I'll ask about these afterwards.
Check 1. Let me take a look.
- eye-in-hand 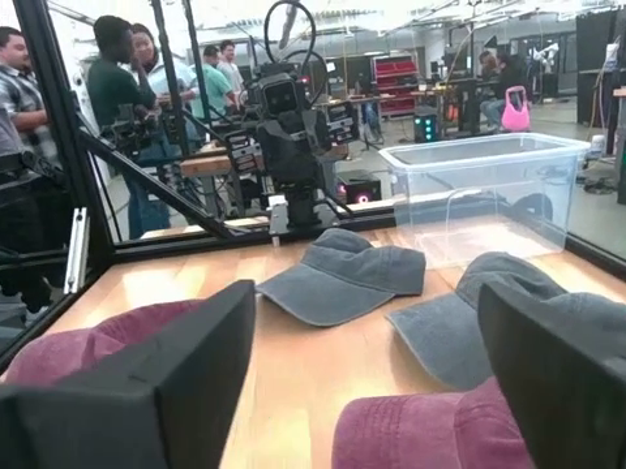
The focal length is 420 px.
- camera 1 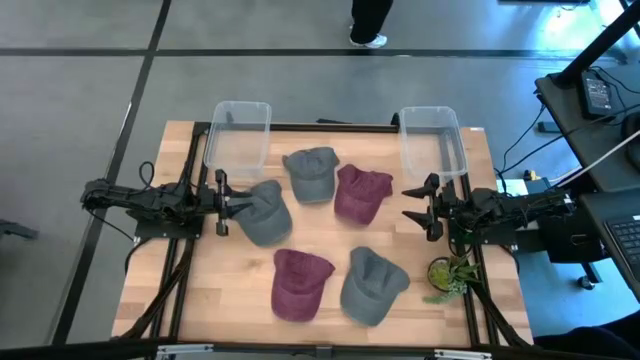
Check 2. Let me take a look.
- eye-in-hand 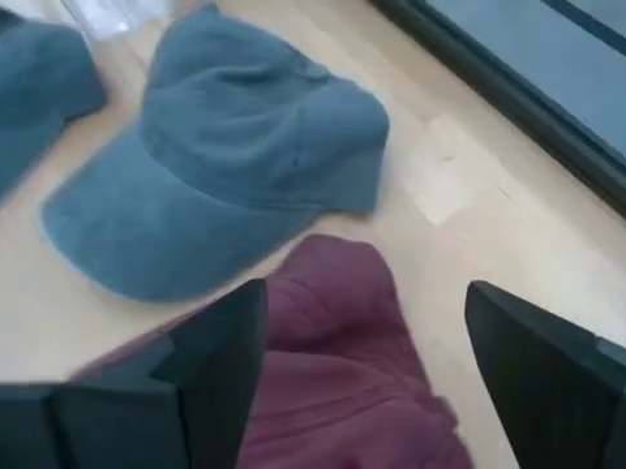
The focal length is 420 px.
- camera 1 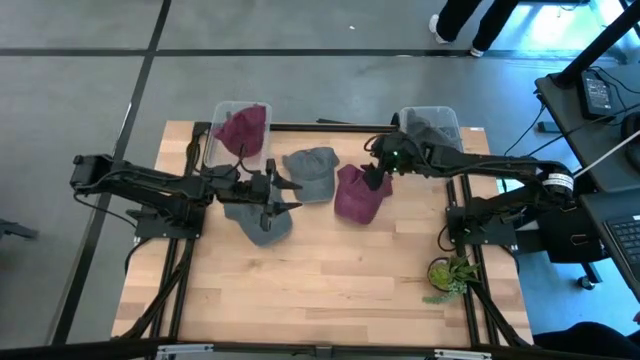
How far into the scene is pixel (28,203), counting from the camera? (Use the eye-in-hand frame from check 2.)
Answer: Somewhere near 0.30m.
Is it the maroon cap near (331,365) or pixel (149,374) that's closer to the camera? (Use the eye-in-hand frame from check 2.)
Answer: Pretty sure it's pixel (149,374).
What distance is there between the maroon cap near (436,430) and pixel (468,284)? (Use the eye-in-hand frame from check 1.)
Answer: I get 0.19m.
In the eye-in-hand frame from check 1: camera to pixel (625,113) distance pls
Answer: Its depth is about 3.65m.
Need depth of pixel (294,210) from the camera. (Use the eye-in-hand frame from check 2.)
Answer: It's about 0.27m away.
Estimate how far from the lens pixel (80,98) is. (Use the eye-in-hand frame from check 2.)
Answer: 0.33m, roughly.
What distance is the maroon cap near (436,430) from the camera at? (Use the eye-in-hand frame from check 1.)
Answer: Depth: 0.26m.
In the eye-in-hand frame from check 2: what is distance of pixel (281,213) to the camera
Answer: 0.26m, roughly.
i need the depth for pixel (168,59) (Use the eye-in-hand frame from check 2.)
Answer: 0.27m, roughly.
